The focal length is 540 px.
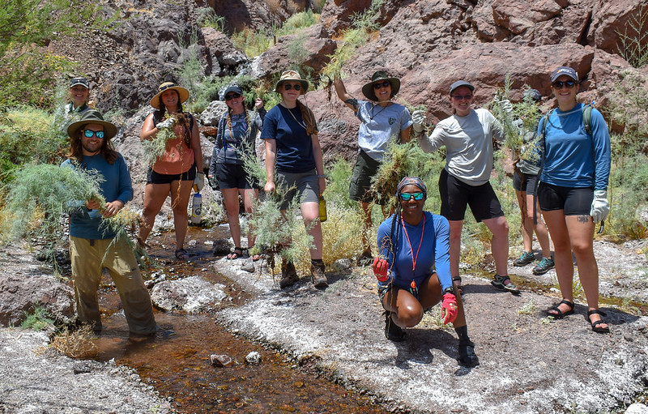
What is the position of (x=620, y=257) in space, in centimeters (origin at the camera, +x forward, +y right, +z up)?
(608, 334, -57)

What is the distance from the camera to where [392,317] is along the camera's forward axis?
399 centimetres

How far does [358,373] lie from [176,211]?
3.70m

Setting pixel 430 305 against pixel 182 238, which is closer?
pixel 430 305

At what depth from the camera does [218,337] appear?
15.0 feet

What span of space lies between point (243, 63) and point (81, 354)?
11340mm

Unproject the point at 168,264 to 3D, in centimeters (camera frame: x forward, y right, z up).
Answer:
(654, -188, -70)

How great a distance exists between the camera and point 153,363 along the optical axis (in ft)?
13.1

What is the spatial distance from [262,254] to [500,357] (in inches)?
107

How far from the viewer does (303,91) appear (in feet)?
17.7

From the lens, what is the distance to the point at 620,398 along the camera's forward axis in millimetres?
3416

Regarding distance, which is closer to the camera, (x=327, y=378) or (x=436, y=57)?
(x=327, y=378)

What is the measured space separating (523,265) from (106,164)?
4577 millimetres

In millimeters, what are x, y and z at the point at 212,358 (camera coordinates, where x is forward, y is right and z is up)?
(3986, -823, -1119)

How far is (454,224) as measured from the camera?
4.84 metres

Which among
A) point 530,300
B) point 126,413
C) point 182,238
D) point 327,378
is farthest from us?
point 182,238

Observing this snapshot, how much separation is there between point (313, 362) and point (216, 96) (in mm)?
9675

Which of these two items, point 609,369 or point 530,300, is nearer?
point 609,369

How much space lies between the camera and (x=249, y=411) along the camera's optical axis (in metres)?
3.38

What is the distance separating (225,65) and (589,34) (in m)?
8.87

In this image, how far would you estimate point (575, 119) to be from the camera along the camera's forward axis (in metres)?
4.13

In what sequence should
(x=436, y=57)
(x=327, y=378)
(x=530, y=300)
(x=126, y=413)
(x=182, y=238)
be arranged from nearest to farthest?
(x=126, y=413) < (x=327, y=378) < (x=530, y=300) < (x=182, y=238) < (x=436, y=57)

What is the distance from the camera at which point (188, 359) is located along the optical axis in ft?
13.4
